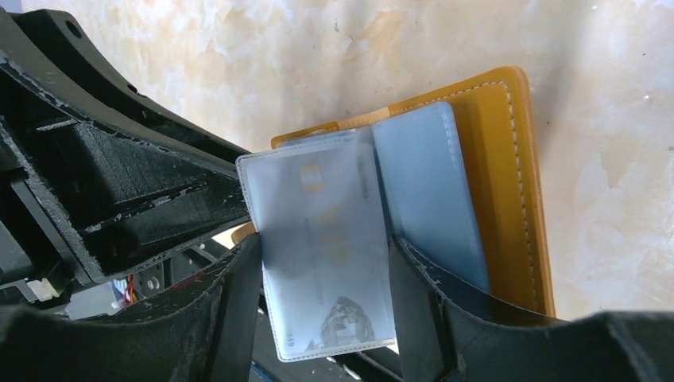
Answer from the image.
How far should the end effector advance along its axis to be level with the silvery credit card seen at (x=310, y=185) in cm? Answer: 1.5
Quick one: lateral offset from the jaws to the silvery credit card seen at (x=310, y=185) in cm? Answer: left by 0.7
